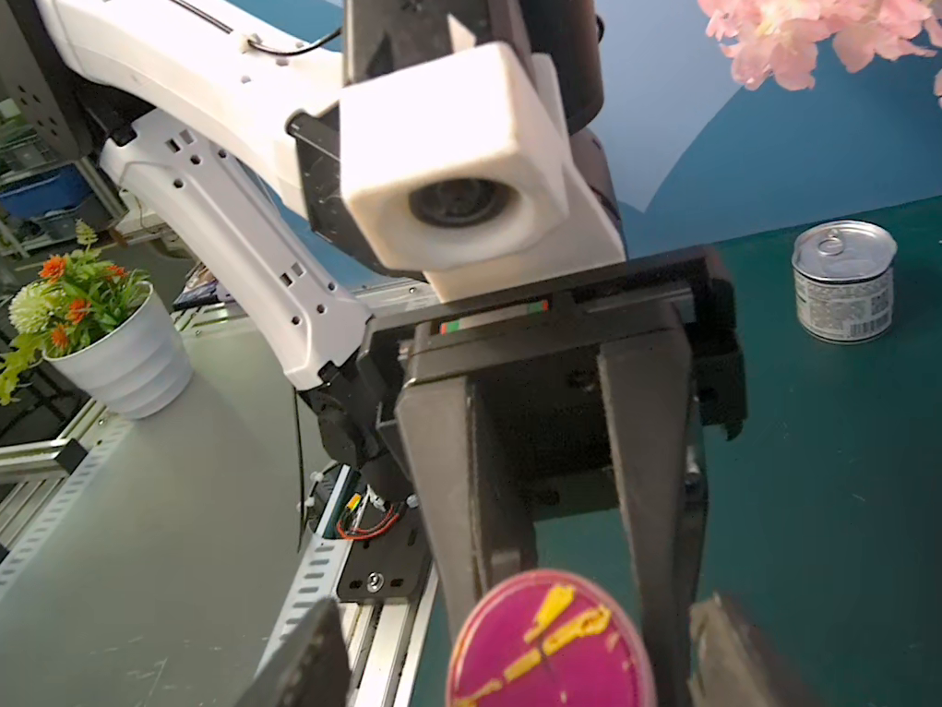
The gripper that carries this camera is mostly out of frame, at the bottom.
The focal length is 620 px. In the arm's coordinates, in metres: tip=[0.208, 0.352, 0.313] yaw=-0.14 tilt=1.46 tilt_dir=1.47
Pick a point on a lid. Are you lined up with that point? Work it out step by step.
Lid: at (549, 699)
Spot straight below the gripper: (520, 653)
Offset right in the picture ≈ 0.004 m
Offset up in the picture ≈ -0.005 m
Picture right, in the arm's axes = (cos(yaw), sin(yaw)) = (cos(-0.14), sin(-0.14)) = (0.990, -0.140)
Picture up, in the arm's axes = (-sin(yaw), cos(yaw)) = (0.140, 0.990)
Move = offset right × picture right + offset up × picture up = 0.004 × (0.990, -0.140) + (-0.005) × (0.140, 0.990) = (0.003, -0.006) m
Target = tip + move = (0.208, 0.352) + (0.003, -0.006) = (0.211, 0.346) m
Length of the move = √(0.003² + (-0.006)²) = 0.007 m
Lined up (within 0.02 m)? 0.007 < 0.02, so yes
